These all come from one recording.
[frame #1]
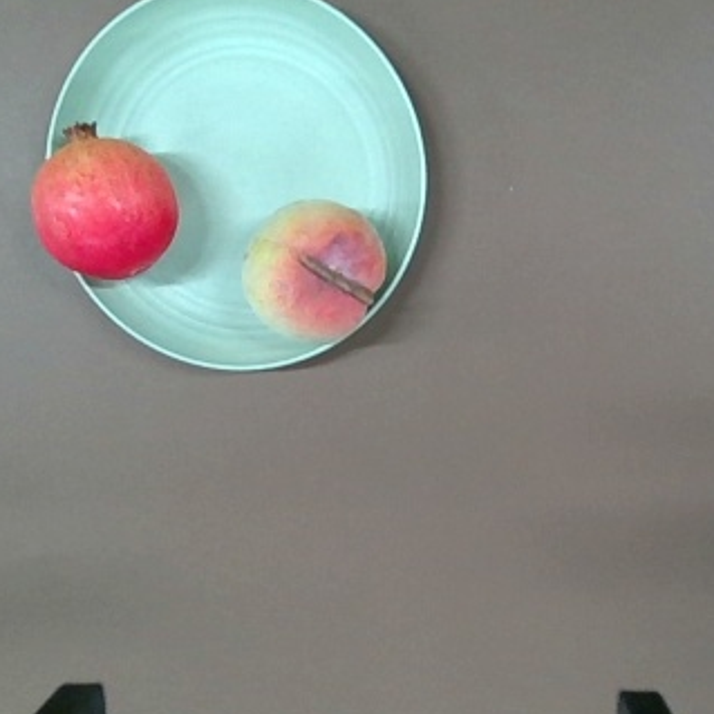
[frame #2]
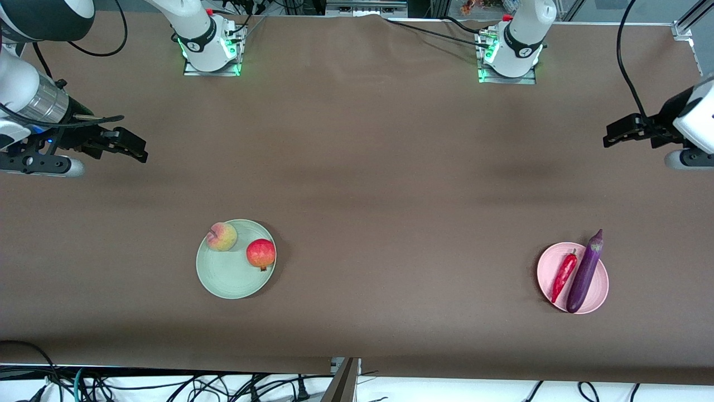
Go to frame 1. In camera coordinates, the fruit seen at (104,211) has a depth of 47.1 cm.
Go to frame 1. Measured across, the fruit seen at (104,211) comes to 7.7 cm.
